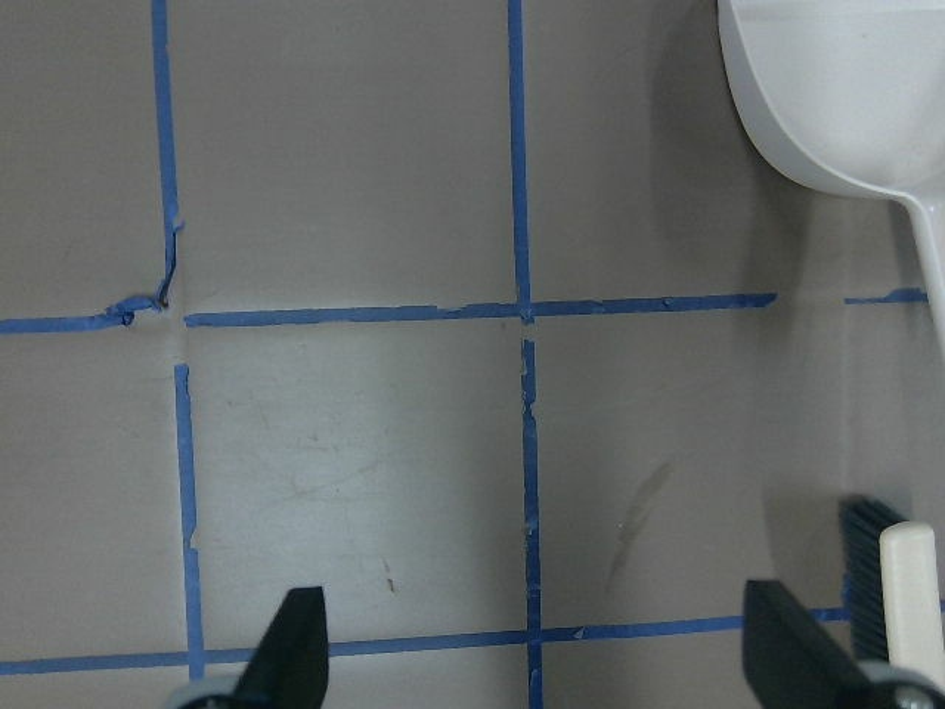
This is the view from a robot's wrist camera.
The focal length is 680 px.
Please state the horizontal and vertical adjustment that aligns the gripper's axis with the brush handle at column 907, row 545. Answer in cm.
27.5 right, 10.2 down
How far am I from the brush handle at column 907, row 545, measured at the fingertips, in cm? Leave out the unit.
41.3
